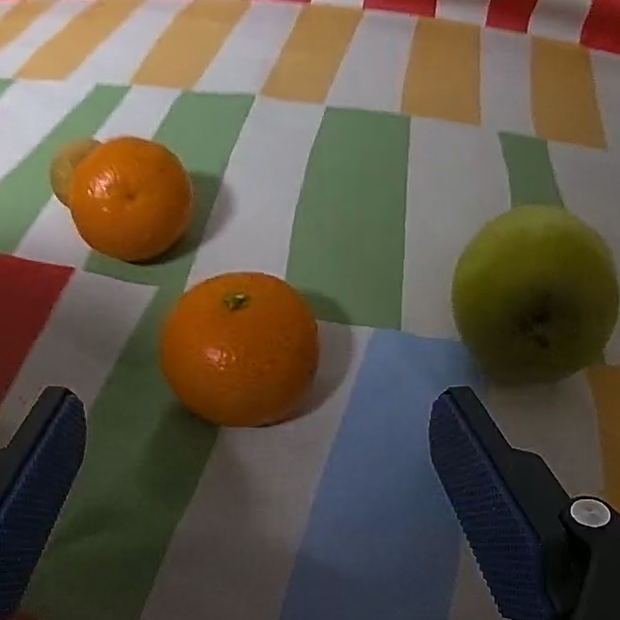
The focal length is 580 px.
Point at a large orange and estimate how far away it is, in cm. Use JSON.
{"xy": [240, 336], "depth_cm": 13.9}
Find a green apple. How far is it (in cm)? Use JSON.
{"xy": [533, 282], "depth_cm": 13.4}
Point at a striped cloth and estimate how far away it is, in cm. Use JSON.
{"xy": [261, 617], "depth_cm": 11.7}
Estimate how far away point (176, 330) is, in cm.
14.7
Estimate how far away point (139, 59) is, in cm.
29.9
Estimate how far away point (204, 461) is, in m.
0.147
